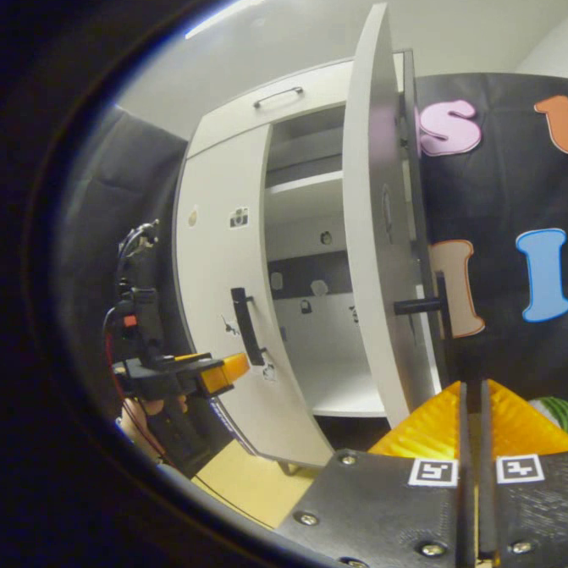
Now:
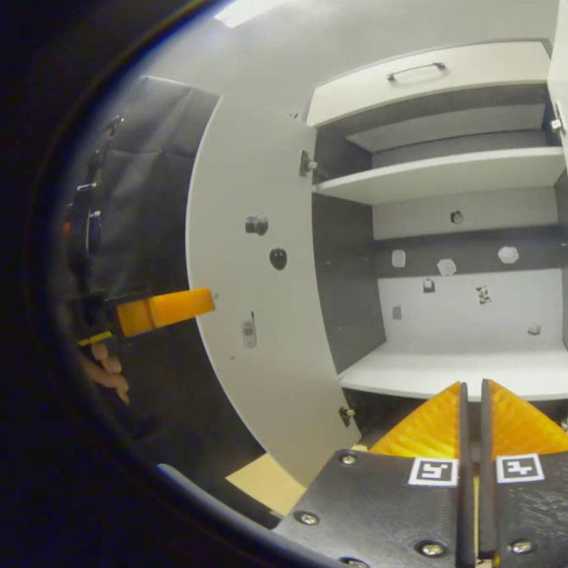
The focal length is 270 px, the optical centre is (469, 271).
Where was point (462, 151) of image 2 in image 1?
[331, 171]
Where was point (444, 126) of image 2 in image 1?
[311, 149]
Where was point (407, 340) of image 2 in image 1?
[296, 360]
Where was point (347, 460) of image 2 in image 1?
on the gripper
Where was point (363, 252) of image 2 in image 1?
hidden
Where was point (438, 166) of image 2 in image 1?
[284, 193]
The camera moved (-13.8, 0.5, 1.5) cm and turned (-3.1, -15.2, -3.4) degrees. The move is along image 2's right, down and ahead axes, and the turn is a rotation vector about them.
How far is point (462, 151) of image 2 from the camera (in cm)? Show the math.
In image 1: (331, 171)
Lens distortion: too large to triangulate
Estimated depth ~ 55.8 cm
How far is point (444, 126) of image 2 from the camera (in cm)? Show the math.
In image 1: (311, 149)
Lens distortion: too large to triangulate
Estimated depth ~ 48.2 cm
